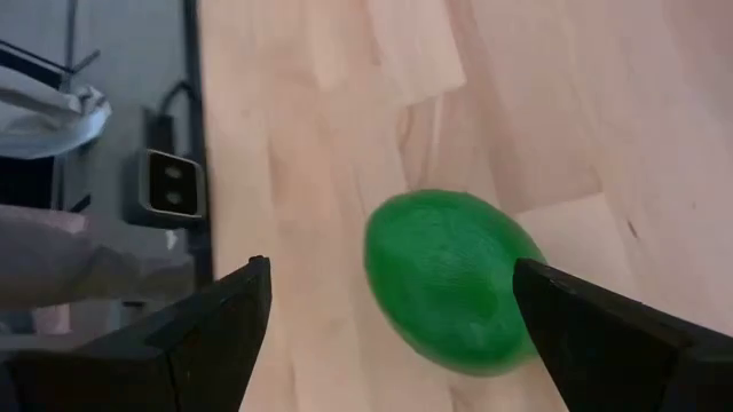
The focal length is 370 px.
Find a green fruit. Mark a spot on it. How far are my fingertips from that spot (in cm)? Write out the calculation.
Where the fingertips would meet: pixel (399, 272), depth: about 10.9 cm
Green fruit: pixel (447, 245), depth: about 14.0 cm
Forward = object depth - fingertip depth = 14.0 - 10.9 = 3.1 cm
Right of the fingertips: about 2.1 cm
Down from the fingertips: about -0.5 cm
Distance = sqrt(forward^2 + right^2 + down^2) = sqrt(3.1^2 + 2.1^2 + (-0.5)^2) = 3.8 cm
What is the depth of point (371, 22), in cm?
24.3
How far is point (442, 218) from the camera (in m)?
0.15
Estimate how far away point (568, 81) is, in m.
0.19
